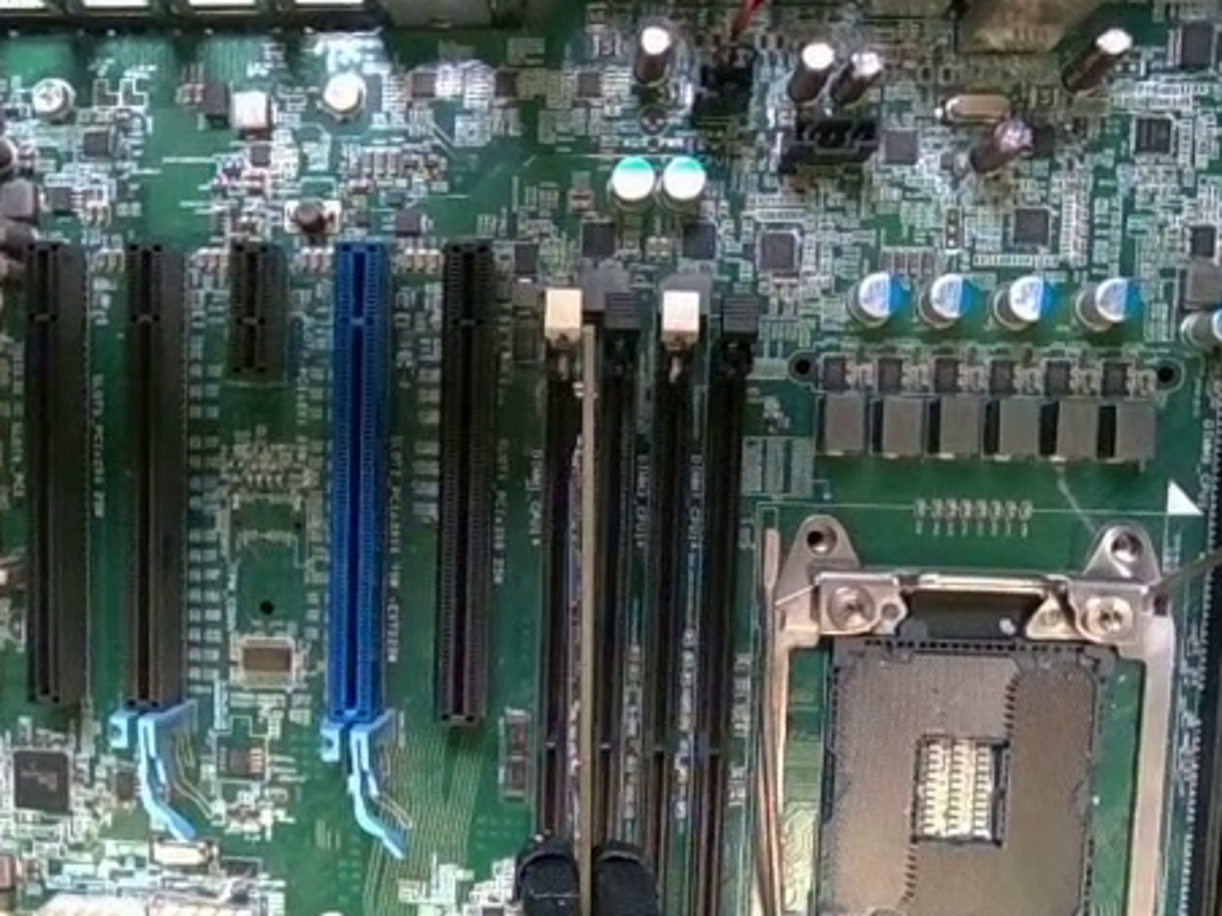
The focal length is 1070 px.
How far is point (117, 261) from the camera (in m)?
0.211
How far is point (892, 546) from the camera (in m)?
0.202
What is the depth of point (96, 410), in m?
0.213
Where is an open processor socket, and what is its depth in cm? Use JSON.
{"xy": [955, 773], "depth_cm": 20.3}
